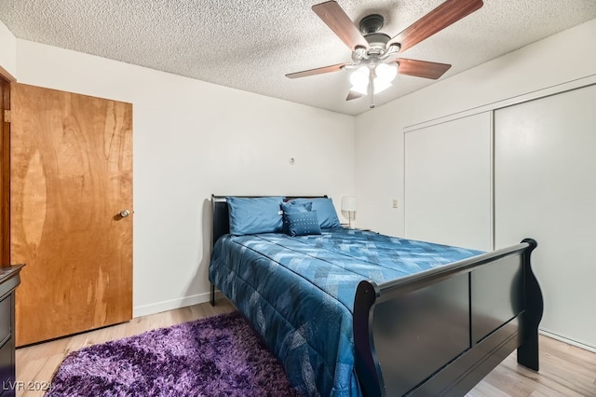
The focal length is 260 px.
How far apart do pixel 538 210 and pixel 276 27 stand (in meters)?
2.62

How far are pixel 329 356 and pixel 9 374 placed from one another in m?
1.54

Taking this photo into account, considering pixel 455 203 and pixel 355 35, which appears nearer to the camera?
pixel 355 35

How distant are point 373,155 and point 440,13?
2.47 m

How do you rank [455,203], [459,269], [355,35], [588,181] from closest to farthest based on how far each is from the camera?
[459,269] < [355,35] < [588,181] < [455,203]

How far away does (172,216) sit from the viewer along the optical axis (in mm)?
2689

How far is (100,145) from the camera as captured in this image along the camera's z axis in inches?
88.8

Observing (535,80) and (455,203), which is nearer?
(535,80)

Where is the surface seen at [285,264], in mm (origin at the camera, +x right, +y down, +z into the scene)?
(-77, 403, 1589)

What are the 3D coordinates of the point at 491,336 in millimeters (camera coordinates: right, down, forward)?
(1080, 773, 1446)

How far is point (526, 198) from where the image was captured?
7.43 ft

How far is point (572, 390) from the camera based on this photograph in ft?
5.09

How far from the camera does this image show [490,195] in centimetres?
249

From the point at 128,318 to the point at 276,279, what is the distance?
1770mm

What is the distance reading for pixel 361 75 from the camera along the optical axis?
1923mm

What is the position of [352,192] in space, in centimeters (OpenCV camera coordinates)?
(86, -10, 407)

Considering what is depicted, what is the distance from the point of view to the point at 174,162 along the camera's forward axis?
269 centimetres

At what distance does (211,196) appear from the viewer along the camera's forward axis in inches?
113

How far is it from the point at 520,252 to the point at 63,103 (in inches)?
140

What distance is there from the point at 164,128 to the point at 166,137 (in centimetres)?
10

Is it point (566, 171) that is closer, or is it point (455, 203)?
point (566, 171)

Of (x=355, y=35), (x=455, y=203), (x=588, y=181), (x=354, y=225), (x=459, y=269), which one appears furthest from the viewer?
(x=354, y=225)

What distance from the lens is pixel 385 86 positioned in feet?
6.45
